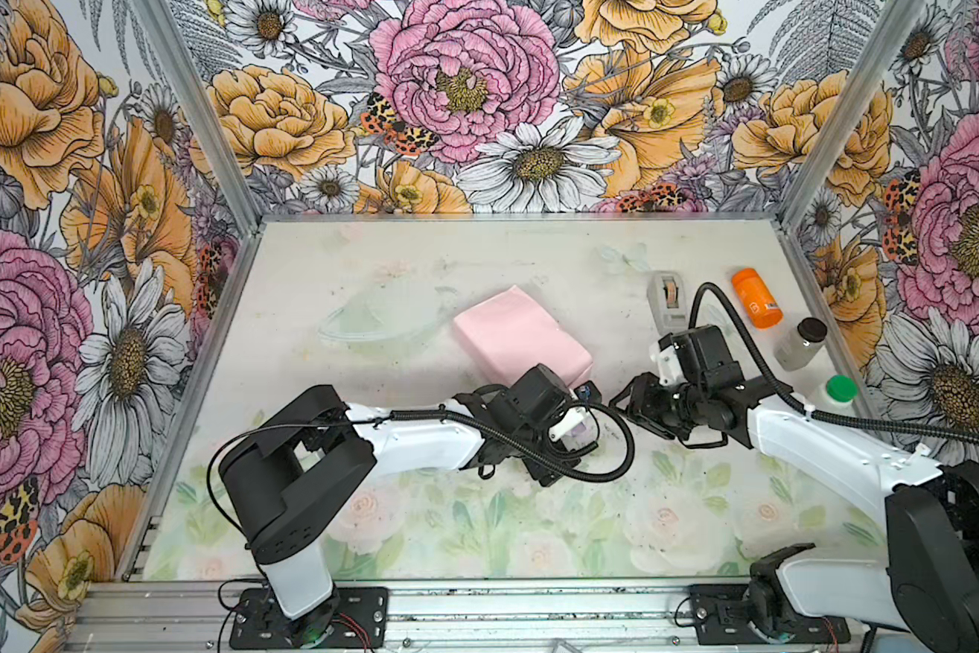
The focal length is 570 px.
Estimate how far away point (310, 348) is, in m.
1.03
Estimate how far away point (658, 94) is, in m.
1.06
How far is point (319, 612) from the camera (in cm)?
64.8
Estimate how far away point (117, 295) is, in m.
0.84
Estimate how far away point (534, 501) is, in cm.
85.4
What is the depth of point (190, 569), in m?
0.80
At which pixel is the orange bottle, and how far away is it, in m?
(763, 310), 1.032 m
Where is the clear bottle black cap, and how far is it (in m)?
(811, 329), 0.923 m
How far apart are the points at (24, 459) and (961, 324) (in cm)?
126.4
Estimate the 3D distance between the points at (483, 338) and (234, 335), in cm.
47.9
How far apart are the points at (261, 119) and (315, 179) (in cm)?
16.8
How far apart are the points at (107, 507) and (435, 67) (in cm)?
86.3
